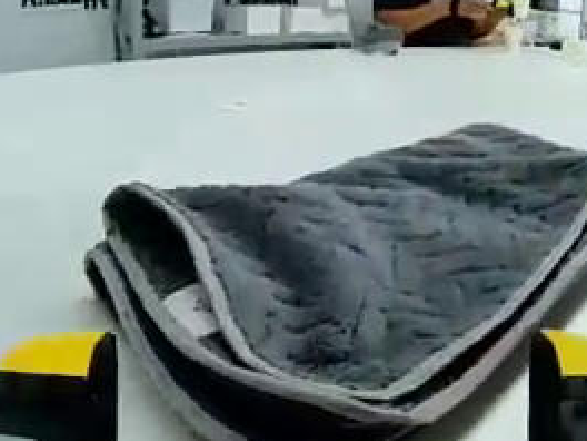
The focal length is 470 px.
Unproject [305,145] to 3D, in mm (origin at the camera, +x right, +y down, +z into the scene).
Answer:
(12, -76, 479)

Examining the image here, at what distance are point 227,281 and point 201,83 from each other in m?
0.694

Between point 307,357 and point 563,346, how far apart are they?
0.288 feet

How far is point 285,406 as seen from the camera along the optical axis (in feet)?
0.409

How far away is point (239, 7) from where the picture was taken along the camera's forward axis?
2.381 meters

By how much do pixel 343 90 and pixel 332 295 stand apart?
24.51 inches

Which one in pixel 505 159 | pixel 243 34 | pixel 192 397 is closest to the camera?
pixel 192 397

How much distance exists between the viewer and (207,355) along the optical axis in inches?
5.48

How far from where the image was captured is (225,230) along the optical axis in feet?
0.707

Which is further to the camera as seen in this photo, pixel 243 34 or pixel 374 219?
pixel 243 34

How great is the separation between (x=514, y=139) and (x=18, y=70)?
2640 mm

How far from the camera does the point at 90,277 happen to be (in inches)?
8.69

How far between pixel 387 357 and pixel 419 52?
1320 mm

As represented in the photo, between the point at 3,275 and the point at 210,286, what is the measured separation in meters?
0.174

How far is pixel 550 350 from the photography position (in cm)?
9.1

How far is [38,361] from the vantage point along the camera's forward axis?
0.095 meters

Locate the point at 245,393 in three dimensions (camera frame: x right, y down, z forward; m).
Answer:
(-0.015, 0.051, 0.131)

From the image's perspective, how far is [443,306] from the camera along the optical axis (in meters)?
0.184

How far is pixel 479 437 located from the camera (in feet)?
0.519

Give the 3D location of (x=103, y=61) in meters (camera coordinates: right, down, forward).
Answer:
(-1.129, -0.867, 2.460)

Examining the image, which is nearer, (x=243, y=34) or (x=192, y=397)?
(x=192, y=397)

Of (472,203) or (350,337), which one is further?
(472,203)

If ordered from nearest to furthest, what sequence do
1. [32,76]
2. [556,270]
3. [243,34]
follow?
[556,270] < [32,76] < [243,34]
